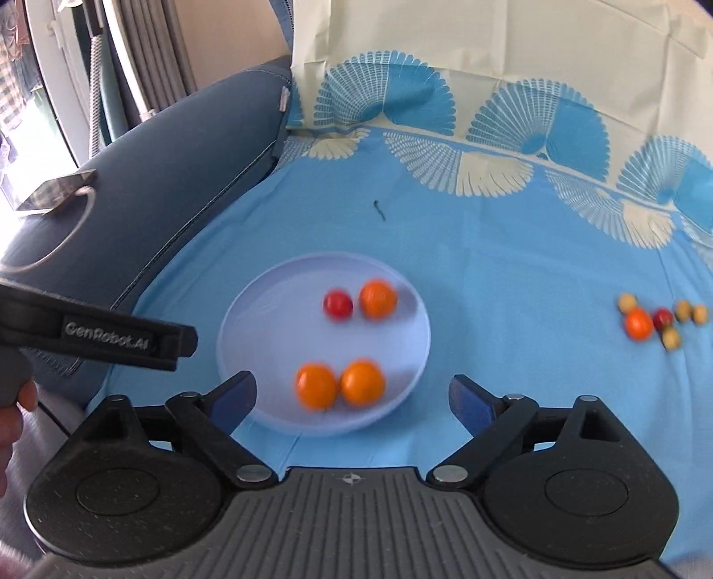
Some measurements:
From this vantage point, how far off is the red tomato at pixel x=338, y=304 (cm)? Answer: Roughly 31.8 centimeters.
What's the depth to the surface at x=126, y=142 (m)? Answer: Somewhere near 0.346 meters.
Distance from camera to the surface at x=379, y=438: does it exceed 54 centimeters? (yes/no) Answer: No
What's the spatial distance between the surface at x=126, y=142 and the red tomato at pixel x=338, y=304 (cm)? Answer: Roughly 37.4 centimeters in a straight line.
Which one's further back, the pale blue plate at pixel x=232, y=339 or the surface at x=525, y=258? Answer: Looks like the surface at x=525, y=258.
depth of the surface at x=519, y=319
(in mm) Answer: Looks like 315 millimeters.
